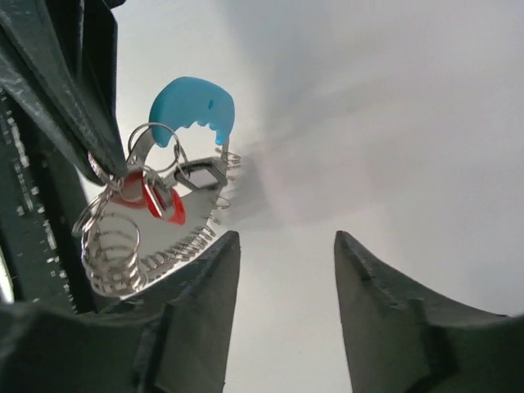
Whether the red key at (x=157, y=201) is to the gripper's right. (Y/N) N
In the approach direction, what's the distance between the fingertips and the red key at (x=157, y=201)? 21 mm
